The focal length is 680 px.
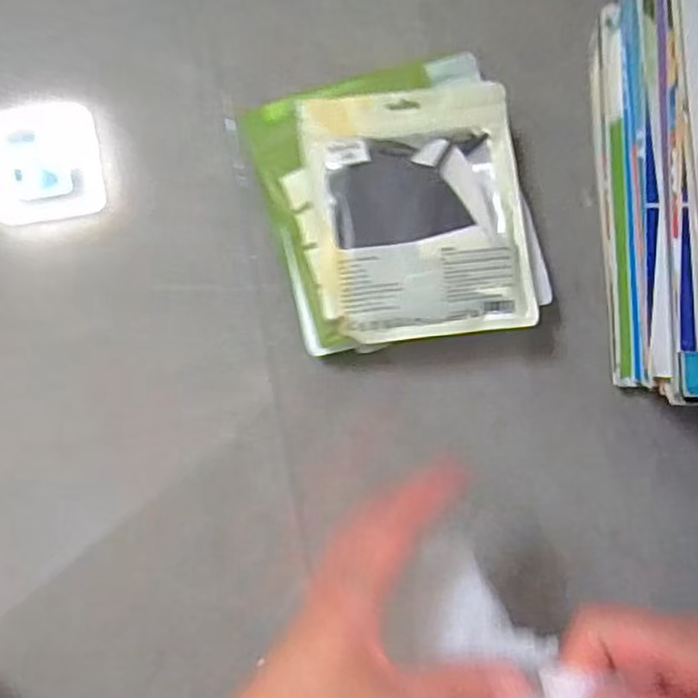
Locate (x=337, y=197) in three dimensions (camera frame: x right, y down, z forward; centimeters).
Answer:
(-0.9, -11.1, 50.5)

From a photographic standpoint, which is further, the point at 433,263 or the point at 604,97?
the point at 604,97

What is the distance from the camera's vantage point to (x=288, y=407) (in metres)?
0.569

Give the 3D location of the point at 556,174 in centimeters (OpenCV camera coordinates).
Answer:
(17.6, -14.8, 58.3)

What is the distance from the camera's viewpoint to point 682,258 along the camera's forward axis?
1.525 ft

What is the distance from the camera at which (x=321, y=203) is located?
0.504 m

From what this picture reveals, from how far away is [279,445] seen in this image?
0.569m

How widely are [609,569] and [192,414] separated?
37.1 centimetres

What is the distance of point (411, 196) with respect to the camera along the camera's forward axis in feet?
1.647

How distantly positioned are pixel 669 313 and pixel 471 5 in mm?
308

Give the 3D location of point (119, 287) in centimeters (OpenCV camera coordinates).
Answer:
(-19.2, -5.2, 57.3)

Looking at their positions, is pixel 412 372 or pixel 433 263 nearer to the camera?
pixel 433 263

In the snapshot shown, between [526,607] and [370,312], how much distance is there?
28.3cm

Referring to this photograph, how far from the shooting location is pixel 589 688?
22.7cm

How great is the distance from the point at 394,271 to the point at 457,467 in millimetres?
183

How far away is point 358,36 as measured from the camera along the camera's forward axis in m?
0.574

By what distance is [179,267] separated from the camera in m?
0.570

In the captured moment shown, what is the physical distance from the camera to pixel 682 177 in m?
0.462

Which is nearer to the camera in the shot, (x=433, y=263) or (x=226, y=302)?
(x=433, y=263)

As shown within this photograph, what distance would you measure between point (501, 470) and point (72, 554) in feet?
1.201

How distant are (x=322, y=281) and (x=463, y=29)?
26.3cm
